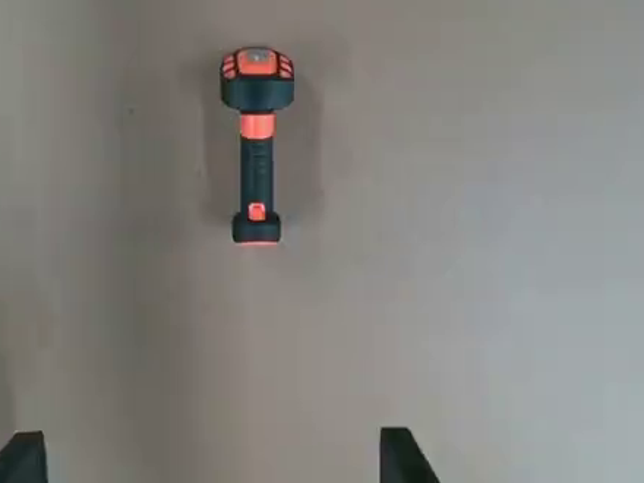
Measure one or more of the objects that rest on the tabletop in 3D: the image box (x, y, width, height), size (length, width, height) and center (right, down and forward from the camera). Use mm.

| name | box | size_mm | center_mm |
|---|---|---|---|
| black and orange flashlight | [221, 47, 73, 197] | [184, 63, 83] | [-62, -91, 550] |

